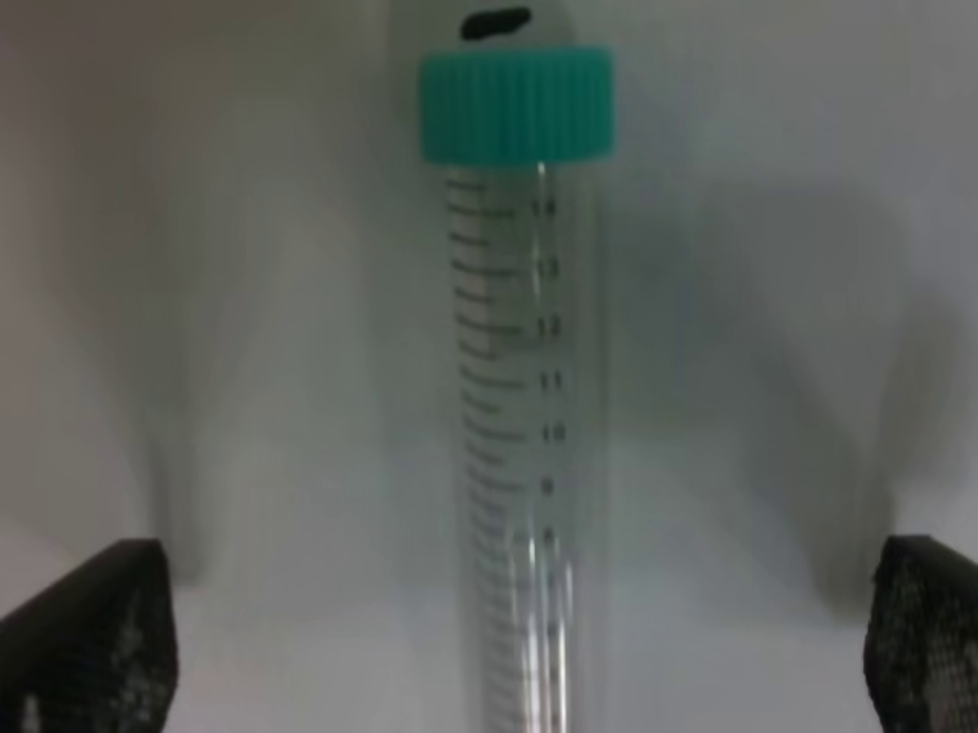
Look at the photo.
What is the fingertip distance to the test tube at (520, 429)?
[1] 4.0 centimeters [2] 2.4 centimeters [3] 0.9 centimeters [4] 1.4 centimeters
2
